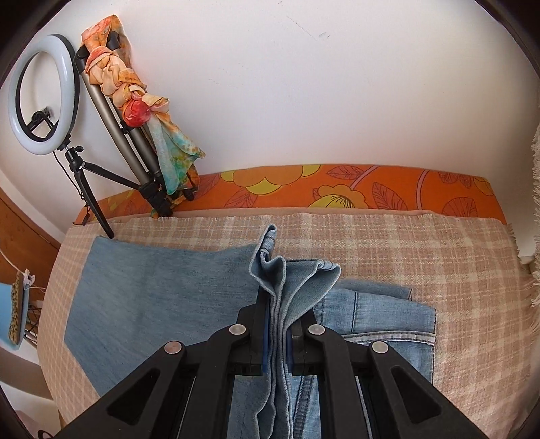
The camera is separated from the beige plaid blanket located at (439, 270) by 16 centimetres.
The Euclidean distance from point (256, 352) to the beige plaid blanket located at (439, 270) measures 20 centimetres.
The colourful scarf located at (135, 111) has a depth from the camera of 16 centimetres.
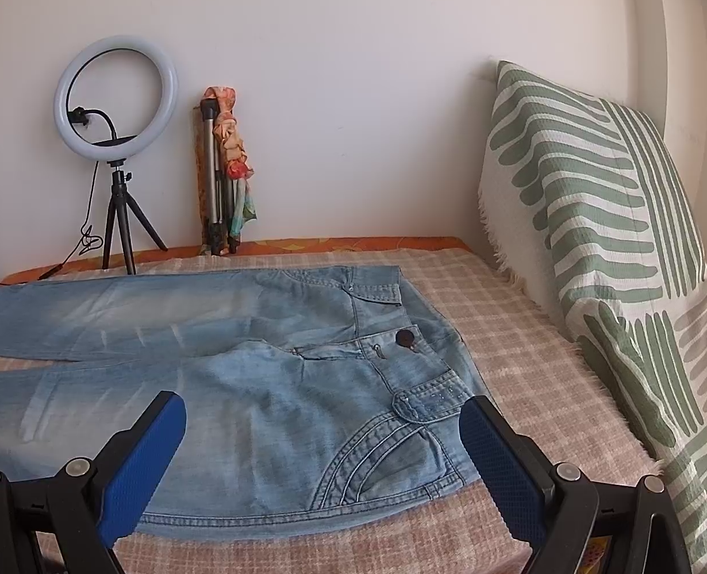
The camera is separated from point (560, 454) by 30 centimetres.
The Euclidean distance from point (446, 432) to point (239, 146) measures 56 centimetres.
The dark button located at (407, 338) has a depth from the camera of 44 centimetres.
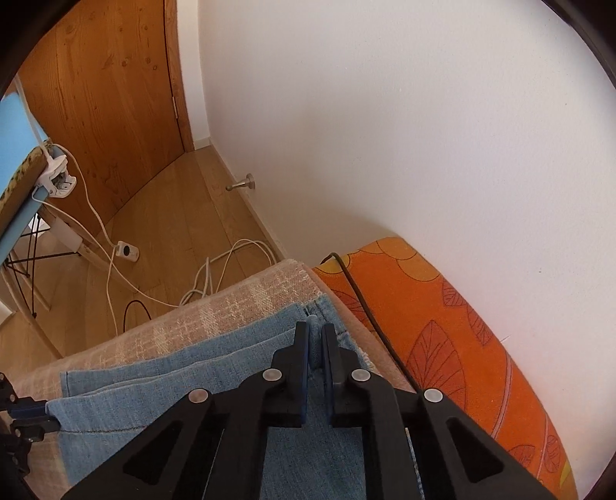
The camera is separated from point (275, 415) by 6 centimetres.
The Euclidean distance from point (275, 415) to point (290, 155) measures 36 centimetres.
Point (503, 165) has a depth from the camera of 10 centimetres.
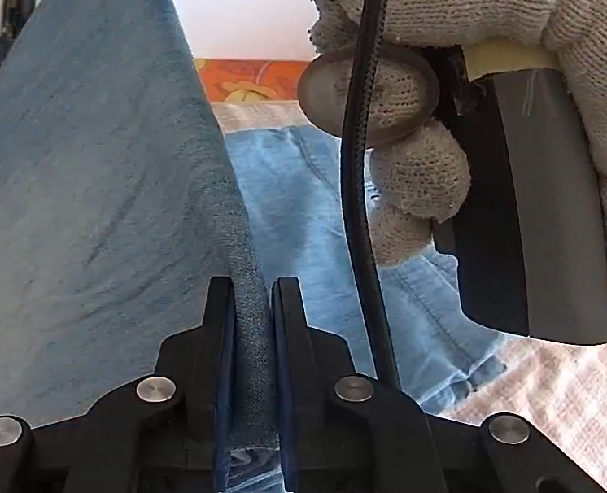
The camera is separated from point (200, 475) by 7 centimetres.
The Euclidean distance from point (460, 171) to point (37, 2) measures 36 centimetres.
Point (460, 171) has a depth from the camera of 12 centimetres.
